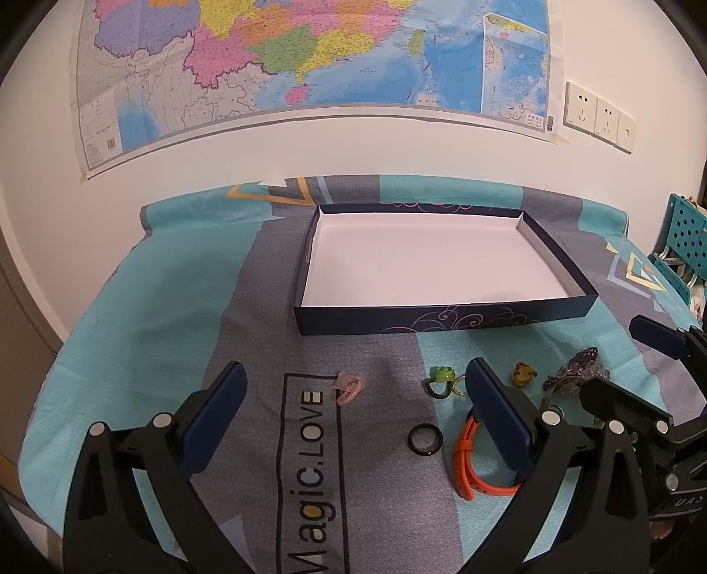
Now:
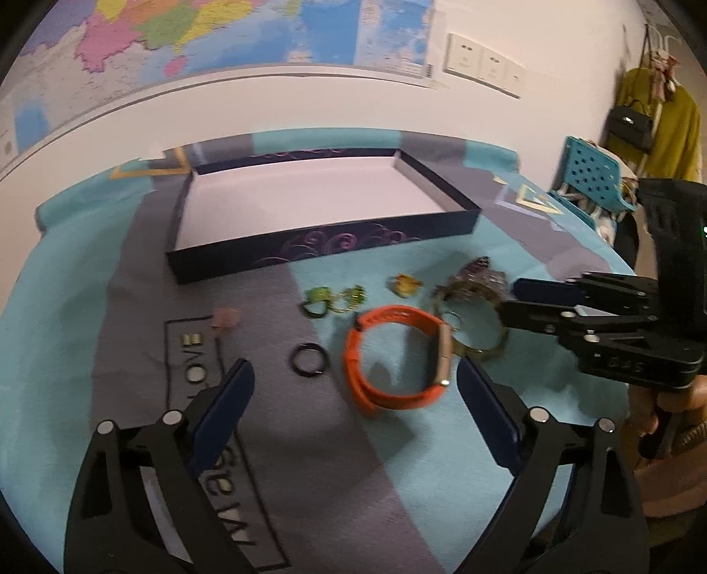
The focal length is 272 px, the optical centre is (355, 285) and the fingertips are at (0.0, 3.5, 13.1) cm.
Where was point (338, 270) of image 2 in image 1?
[462, 349]
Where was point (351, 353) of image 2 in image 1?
[465, 443]
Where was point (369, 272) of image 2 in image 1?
[490, 354]
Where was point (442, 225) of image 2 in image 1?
[563, 309]
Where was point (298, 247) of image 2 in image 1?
[429, 321]
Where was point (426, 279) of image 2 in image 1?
[540, 369]
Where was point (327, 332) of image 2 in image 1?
[445, 414]
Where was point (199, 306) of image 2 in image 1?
[321, 363]
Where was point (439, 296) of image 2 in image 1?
[549, 389]
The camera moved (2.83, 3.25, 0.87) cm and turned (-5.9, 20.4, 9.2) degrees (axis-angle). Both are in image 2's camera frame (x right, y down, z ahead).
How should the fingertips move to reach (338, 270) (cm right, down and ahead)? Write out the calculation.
Match in image 1: (462, 349)
Lens distortion: too large to triangulate
Depth ≈ 21.3 cm
Right of the camera = (x - centre x) * depth / focal length = (338 - 355) * 21.3 / 272 = -1.3 cm
Down from the camera = (y - centre y) * depth / focal length = (270 - 285) * 21.3 / 272 = -1.2 cm
Offset = (right, down, depth) - fingertips = (-1.3, -1.2, 21.3) - (0.0, 3.5, 13.1) = (-1.3, -4.7, 8.2) cm
Would closing now pinch that exact spot? no
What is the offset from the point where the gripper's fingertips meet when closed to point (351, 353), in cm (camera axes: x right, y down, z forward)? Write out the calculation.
Match in image 1: (465, 443)
Lens distortion: too large to triangulate
Depth ≈ 14.4 cm
Right of the camera = (x - centre x) * depth / focal length = (351 - 355) * 14.4 / 272 = -0.2 cm
Down from the camera = (y - centre y) * depth / focal length = (353 - 285) * 14.4 / 272 = 3.6 cm
Offset = (right, down, depth) - fingertips = (-0.2, 3.6, 14.4) - (0.0, 3.5, 13.1) = (-0.2, 0.1, 1.3) cm
Would closing now pinch that exact spot? maybe
